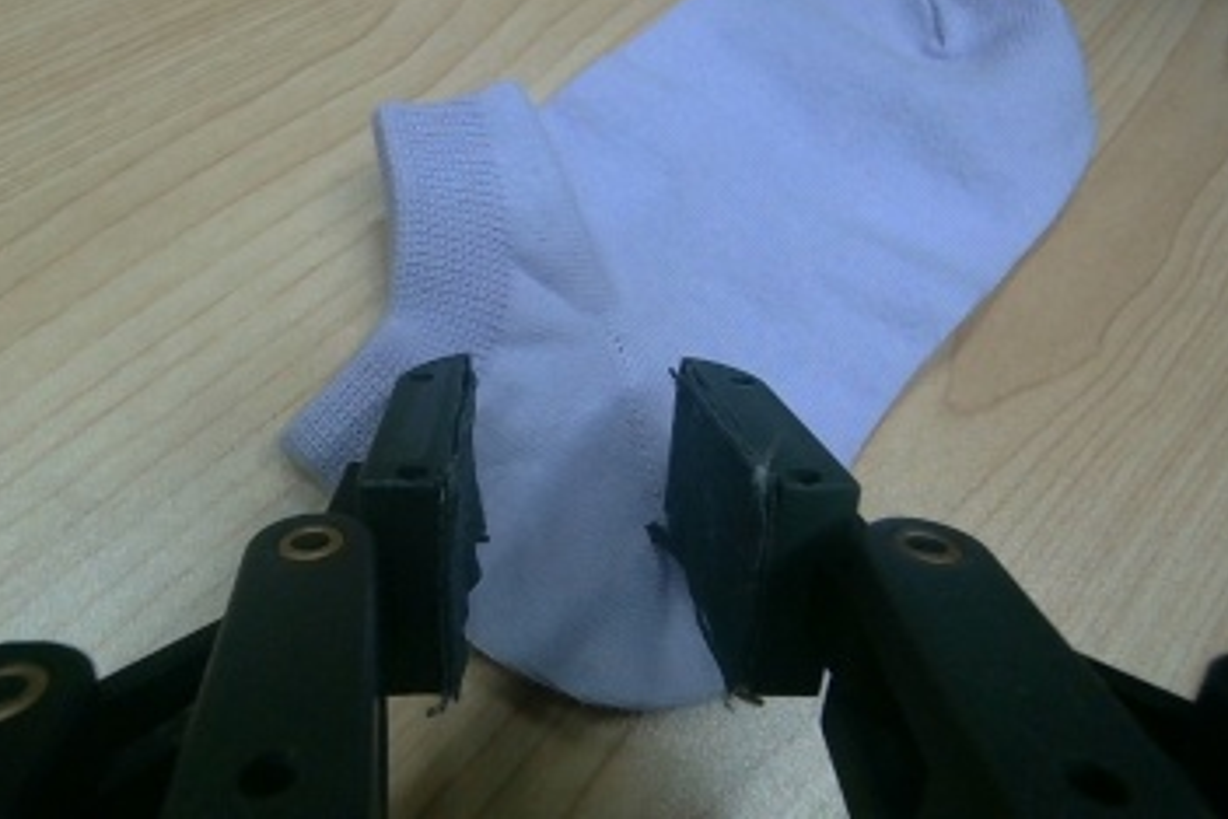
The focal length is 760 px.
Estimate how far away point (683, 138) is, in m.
0.14
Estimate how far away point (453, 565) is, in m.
0.07
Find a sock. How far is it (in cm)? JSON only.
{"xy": [757, 208], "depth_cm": 13.6}
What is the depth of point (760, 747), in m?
0.10
